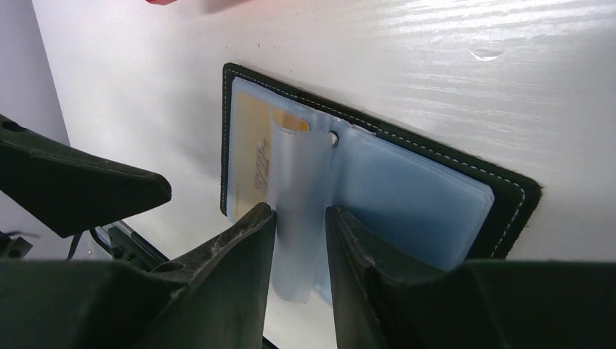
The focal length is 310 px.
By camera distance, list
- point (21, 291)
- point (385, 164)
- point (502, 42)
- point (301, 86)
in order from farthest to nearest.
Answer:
point (301, 86), point (385, 164), point (502, 42), point (21, 291)

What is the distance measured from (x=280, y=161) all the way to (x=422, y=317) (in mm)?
101

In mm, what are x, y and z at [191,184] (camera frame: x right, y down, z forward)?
(-92, 9, 253)

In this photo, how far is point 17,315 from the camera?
0.099 feet

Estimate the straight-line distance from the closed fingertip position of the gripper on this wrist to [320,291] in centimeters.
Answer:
5.5

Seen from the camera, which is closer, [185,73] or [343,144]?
[343,144]

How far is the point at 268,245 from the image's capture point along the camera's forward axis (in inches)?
4.93

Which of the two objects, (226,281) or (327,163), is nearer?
(226,281)

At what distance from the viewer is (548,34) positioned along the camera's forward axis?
0.09m

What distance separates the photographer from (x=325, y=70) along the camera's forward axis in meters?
0.14

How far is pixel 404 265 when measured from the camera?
7.6 cm

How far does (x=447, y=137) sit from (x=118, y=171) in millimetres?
154

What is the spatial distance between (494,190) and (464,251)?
0.97 inches

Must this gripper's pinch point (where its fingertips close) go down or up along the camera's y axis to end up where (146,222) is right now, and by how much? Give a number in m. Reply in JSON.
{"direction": "down", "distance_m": 0.038}

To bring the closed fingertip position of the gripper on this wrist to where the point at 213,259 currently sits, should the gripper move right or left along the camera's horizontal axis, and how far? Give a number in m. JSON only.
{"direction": "left", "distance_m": 0.021}

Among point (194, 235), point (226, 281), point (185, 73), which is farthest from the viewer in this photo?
point (194, 235)

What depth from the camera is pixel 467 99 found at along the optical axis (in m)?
0.10

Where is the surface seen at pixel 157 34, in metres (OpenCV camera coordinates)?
(-0.109, -0.102, 0.229)

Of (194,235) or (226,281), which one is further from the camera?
(194,235)

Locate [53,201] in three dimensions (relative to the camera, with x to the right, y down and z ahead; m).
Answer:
(-0.132, 0.015, 0.163)

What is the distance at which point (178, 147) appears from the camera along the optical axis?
0.824 ft

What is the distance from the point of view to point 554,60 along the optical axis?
0.09 meters

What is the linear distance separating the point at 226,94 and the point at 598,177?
167 millimetres

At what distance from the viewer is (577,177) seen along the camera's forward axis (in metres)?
0.09

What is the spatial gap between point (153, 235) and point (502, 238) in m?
0.34

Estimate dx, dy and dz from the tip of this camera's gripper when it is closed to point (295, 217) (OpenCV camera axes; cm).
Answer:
(-0.2, 0.2, -0.7)

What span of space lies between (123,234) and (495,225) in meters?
0.43
